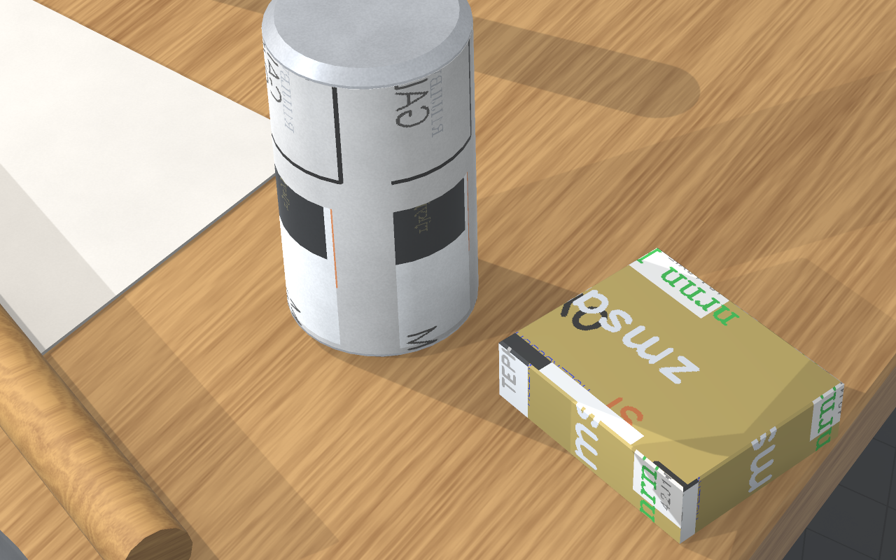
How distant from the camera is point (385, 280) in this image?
2.515 ft

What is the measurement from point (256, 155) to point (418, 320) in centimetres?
12.5

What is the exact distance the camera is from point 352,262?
76.2 centimetres

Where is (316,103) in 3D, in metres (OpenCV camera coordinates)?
(-0.040, -0.054, 0.722)

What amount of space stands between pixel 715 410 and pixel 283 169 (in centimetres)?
15.8

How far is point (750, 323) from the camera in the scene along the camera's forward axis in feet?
2.515

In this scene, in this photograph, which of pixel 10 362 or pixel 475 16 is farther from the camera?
pixel 475 16

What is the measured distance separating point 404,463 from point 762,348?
0.121m

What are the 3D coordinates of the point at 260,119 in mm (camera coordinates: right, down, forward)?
(-71, -61, 889)

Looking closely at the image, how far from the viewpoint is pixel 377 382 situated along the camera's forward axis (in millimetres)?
786

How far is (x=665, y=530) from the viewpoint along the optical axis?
28.88 inches

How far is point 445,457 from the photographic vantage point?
760 millimetres

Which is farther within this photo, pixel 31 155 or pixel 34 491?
pixel 31 155

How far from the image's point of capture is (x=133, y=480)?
0.722 metres

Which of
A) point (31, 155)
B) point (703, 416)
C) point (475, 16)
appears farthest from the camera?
point (475, 16)

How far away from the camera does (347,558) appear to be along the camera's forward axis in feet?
2.394

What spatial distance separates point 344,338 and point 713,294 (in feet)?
0.404
